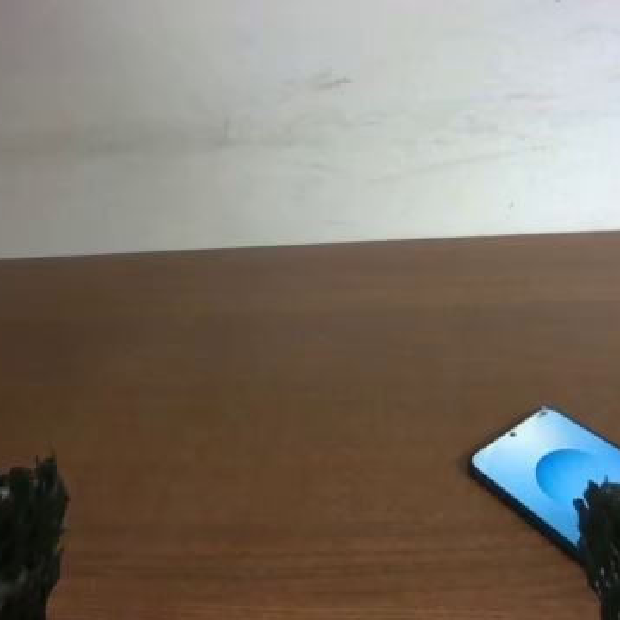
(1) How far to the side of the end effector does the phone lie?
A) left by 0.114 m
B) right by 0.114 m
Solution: B)
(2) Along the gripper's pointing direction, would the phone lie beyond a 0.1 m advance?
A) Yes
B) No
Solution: A)
